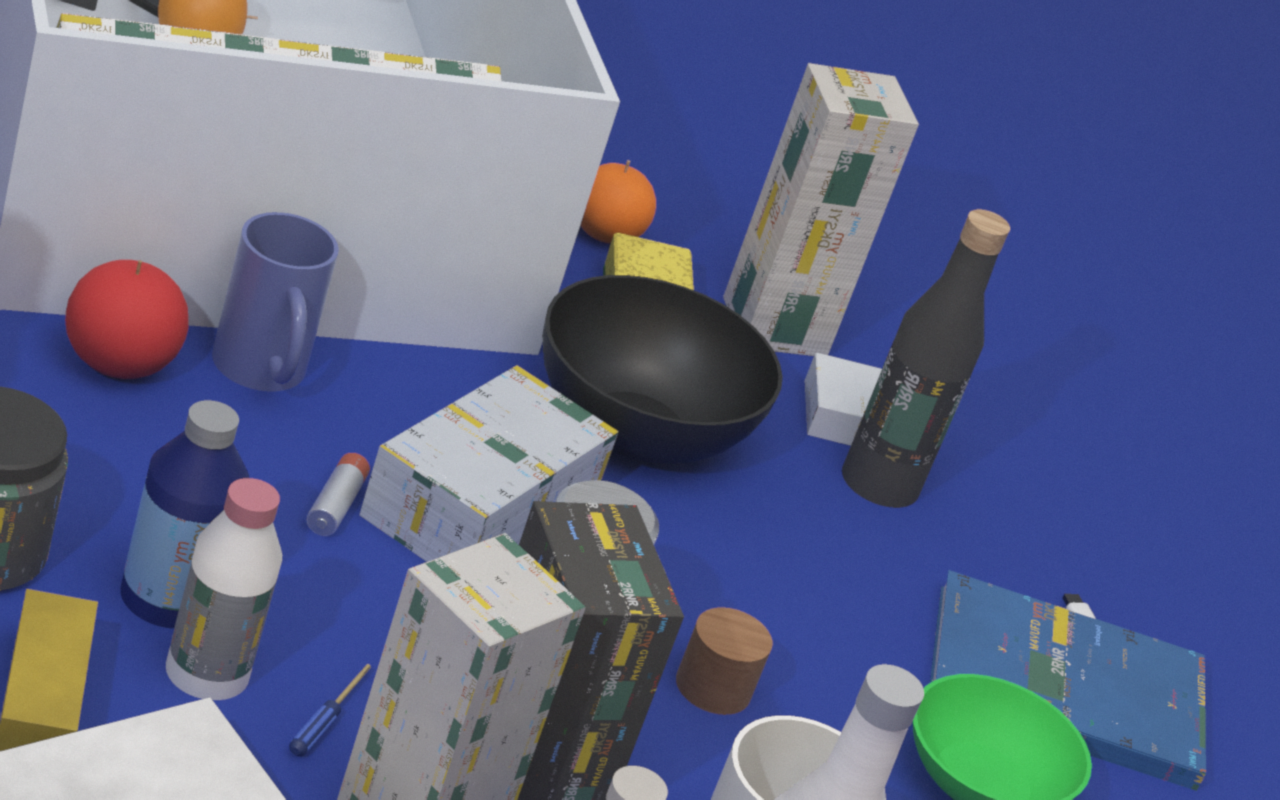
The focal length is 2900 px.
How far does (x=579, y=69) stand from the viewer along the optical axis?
6.757ft

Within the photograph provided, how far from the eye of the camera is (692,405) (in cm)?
211.3

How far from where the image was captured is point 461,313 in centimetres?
208.3

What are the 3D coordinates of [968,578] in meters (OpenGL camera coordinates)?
(0.229, -0.124, -2.023)

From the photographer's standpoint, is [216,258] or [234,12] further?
[234,12]

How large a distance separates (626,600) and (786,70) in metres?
1.046

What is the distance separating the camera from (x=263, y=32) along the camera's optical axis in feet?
7.812

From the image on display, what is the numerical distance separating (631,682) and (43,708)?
13.10 inches

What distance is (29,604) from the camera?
1696 mm

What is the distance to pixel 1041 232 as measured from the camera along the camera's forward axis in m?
2.488

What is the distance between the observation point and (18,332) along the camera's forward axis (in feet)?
6.460

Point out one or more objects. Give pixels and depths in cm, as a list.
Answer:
- mug [274, 301]: 195.1 cm
- box [483, 465]: 189.4 cm

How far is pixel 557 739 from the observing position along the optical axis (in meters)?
1.682

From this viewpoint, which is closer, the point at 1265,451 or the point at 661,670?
the point at 661,670

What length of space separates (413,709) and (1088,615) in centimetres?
62.5

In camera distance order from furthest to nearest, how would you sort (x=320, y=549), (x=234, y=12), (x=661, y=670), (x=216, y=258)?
(x=234, y=12) > (x=216, y=258) > (x=320, y=549) > (x=661, y=670)

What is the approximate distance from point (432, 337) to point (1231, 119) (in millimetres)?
1014

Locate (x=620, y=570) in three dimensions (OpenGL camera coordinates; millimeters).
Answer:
(-11, -98, -1663)
